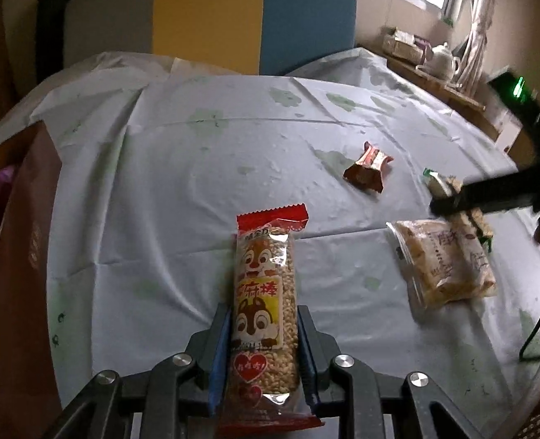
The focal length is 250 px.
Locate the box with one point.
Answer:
(26, 270)

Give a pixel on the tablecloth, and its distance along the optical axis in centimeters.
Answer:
(185, 212), 16.7 centimeters

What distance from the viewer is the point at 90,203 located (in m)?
0.164

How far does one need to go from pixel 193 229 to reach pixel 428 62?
4.176 feet

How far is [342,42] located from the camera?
795mm

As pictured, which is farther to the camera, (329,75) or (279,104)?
(329,75)

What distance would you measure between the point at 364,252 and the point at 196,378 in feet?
0.446

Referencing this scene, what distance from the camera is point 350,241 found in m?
0.171

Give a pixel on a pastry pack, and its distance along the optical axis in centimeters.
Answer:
(444, 268), 14.4 centimeters

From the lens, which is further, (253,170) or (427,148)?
(427,148)

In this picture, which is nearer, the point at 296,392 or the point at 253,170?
the point at 296,392

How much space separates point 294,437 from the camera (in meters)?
0.084

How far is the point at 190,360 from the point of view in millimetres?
71

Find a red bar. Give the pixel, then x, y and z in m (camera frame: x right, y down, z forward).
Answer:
(367,167), at (0.089, -0.049, 0.219)

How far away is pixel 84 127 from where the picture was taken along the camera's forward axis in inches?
9.53

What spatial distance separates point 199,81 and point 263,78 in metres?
0.107

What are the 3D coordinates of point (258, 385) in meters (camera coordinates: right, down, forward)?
(-0.004, 0.060, 0.079)

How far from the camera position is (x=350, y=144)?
0.271 metres

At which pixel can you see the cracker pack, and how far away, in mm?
[439, 181], 228 mm

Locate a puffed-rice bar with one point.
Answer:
[265, 311]

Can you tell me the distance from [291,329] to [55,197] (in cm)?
21.8

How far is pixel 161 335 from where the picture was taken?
109mm

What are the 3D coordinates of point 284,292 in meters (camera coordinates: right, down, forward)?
(0.006, 0.031, 0.106)
